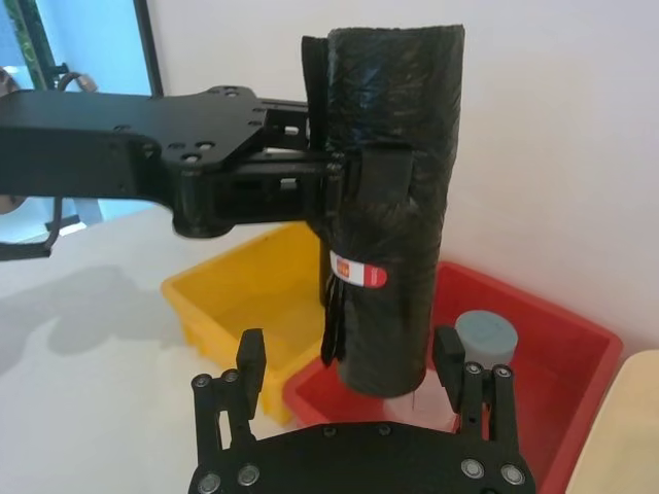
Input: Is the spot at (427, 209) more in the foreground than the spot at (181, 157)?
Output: no
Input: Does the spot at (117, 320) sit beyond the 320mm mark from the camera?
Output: yes
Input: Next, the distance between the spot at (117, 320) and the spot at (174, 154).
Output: 404mm
